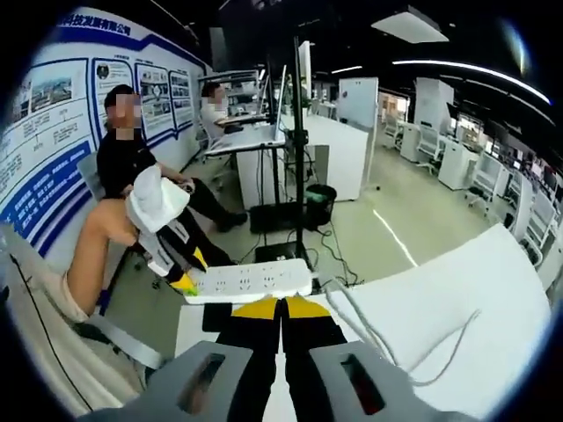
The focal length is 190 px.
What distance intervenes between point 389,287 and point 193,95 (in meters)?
4.473

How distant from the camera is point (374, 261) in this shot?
47.98 inches

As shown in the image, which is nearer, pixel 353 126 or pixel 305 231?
pixel 305 231

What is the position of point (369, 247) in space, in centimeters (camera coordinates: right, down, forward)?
(69.9, 26.8, 134.2)

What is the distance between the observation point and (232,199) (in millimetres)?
2037

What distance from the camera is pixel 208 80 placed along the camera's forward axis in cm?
344.5

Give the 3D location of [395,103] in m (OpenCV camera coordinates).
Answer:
(3.375, -3.272, 3.975)

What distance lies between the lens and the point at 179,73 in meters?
2.289

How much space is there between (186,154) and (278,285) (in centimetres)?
345.6

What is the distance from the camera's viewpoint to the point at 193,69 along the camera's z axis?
287.3 cm

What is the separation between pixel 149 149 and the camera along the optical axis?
1.810 metres

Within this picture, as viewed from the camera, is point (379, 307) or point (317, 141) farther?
point (317, 141)

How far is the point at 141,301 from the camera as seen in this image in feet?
3.126

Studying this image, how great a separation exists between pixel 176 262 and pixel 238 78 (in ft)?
15.343

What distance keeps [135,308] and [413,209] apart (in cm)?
280.0

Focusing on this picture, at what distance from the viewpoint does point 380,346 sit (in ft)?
0.627

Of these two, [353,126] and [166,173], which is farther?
[353,126]
